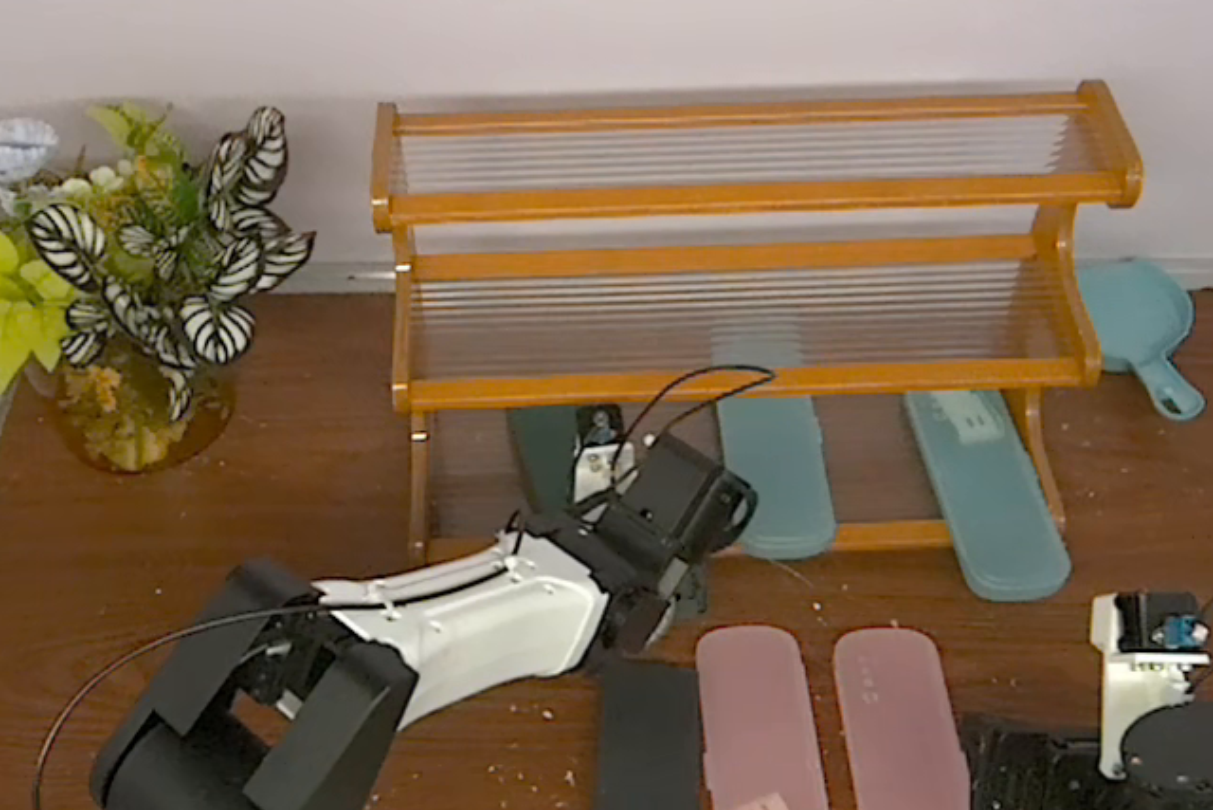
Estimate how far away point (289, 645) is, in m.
0.58
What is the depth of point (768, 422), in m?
1.08
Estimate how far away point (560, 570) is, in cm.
69.9
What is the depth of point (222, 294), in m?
0.93
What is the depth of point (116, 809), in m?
0.56
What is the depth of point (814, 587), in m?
1.03
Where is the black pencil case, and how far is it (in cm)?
(645, 748), 92.4 cm
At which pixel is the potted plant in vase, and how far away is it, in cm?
(124, 258), 90.4 cm
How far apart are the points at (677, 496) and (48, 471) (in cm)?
59.0
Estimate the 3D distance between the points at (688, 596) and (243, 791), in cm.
42.2
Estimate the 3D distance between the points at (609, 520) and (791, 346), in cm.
38.1
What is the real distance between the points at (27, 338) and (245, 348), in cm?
13.9
